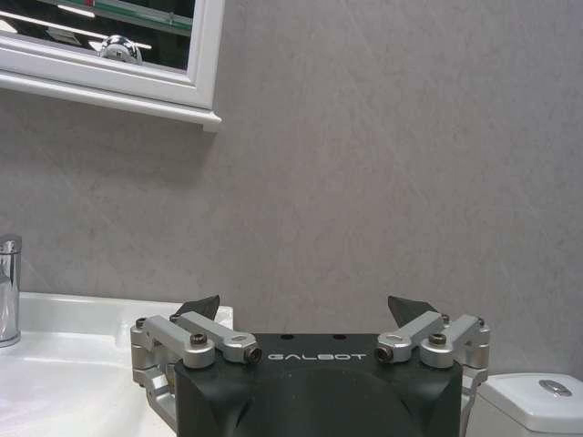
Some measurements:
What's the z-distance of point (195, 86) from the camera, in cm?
approx. 57.1 cm

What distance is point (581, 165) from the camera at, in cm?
approx. 87.0 cm

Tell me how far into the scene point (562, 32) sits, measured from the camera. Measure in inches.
approx. 31.8 in

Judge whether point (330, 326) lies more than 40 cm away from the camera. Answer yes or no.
yes

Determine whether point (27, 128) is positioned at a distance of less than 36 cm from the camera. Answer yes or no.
no

